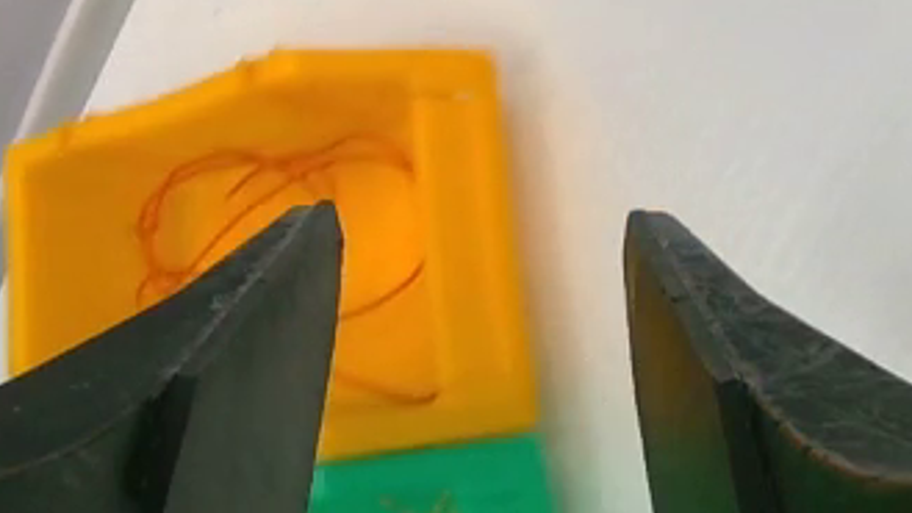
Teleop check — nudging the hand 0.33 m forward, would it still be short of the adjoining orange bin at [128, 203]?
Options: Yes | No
No
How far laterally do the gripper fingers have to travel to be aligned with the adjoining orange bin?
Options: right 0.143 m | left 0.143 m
left 0.143 m
